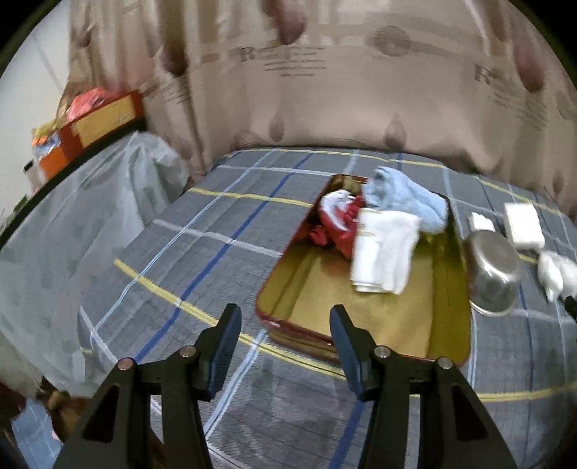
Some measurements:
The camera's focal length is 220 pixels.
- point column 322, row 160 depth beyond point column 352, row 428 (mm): 324
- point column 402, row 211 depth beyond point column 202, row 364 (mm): 137
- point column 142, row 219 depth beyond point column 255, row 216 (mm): 357
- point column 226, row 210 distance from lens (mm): 353
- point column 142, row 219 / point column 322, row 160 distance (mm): 654
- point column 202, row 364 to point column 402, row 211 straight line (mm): 222
